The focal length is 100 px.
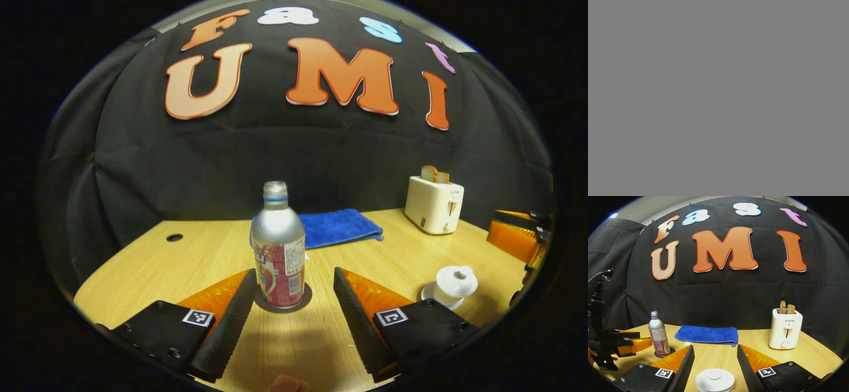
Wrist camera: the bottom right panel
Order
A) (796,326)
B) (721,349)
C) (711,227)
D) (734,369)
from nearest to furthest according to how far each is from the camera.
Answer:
(734,369) < (796,326) < (721,349) < (711,227)

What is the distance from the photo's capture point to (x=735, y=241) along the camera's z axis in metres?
0.485

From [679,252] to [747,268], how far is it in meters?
0.442

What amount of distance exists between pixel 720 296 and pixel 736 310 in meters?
0.118

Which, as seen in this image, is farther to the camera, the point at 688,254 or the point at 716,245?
the point at 688,254

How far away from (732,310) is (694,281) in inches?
11.13

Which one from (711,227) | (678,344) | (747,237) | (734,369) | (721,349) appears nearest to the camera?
(734,369)

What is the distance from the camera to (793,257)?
0.393 metres

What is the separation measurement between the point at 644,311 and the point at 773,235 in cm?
116.2

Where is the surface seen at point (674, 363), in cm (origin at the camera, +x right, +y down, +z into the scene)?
(-4.9, 8.8, 8.0)

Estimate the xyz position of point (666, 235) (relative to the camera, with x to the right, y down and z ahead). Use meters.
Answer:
(-0.418, -0.567, 0.614)

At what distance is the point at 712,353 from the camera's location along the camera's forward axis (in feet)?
1.037

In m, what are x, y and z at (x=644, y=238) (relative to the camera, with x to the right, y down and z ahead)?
(-0.748, -0.693, 0.686)

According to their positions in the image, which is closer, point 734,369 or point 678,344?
point 734,369

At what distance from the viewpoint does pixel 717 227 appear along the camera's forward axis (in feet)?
1.651

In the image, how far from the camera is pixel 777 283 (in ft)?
1.498

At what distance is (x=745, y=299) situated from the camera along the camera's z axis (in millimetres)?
516

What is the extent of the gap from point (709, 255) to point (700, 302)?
12.34 inches

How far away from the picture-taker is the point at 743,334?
0.483m

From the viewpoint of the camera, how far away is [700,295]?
572mm

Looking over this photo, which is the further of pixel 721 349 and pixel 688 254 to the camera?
pixel 688 254

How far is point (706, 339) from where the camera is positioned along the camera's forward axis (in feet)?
1.402

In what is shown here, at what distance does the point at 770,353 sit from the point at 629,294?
131.8 cm
